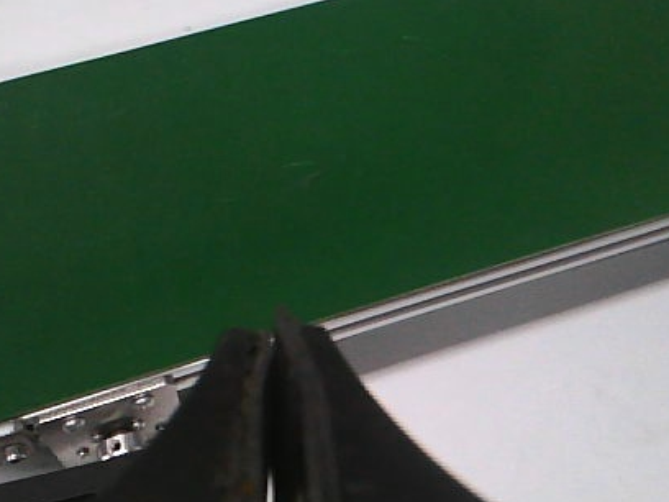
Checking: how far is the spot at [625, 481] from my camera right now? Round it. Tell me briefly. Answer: Depth: 34 cm.
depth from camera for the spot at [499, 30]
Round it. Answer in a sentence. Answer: Its depth is about 36 cm.
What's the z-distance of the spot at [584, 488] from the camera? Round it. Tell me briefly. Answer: Maybe 34 cm.
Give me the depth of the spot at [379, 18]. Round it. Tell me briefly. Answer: 36 cm.
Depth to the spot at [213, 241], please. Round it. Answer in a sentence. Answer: It's 30 cm away.
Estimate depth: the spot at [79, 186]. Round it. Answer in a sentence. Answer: I'd estimate 31 cm.
